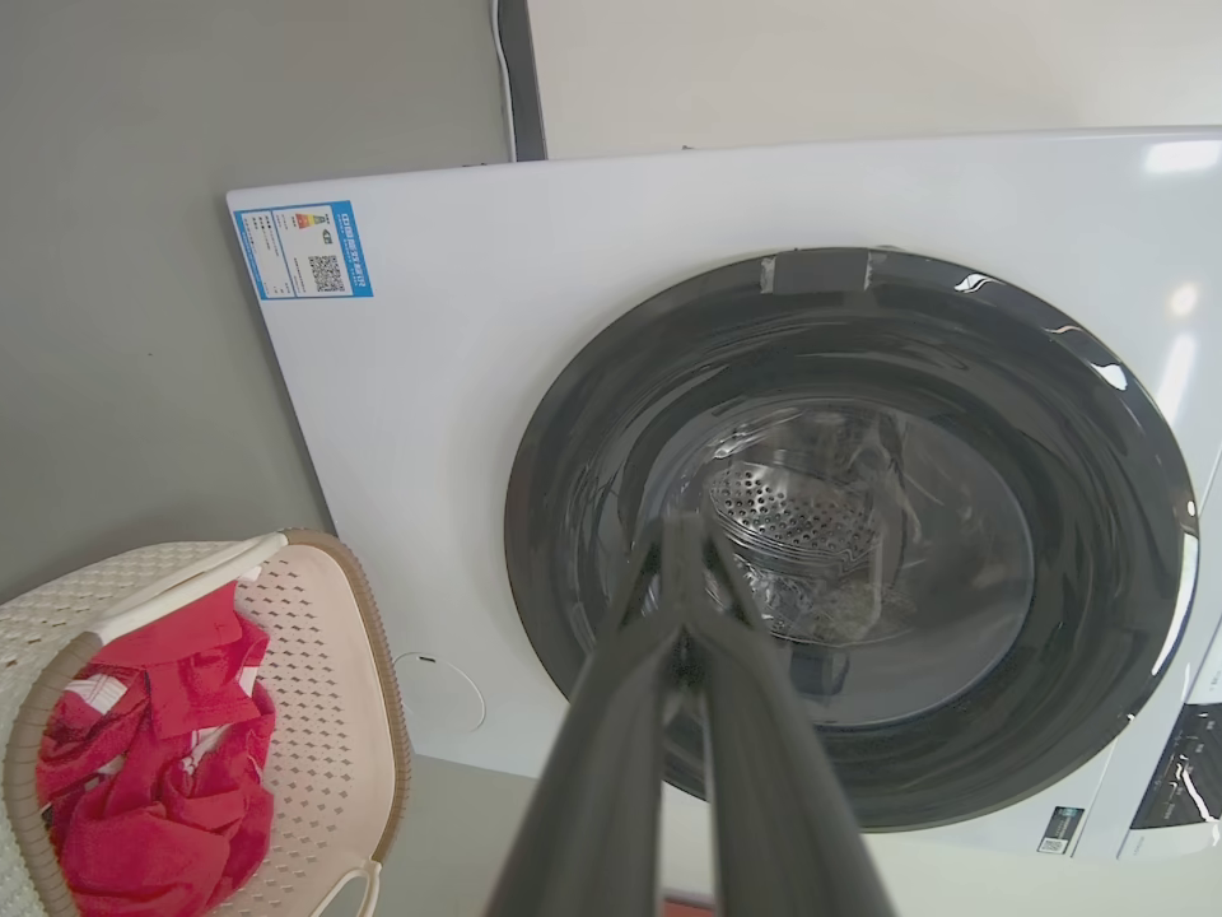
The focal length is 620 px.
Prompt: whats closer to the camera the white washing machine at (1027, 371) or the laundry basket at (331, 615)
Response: white washing machine

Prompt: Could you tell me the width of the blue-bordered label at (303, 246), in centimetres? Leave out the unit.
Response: 6.5

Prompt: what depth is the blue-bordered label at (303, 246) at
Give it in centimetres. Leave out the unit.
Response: 45.3

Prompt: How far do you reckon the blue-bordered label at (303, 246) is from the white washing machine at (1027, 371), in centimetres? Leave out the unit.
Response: 51.8

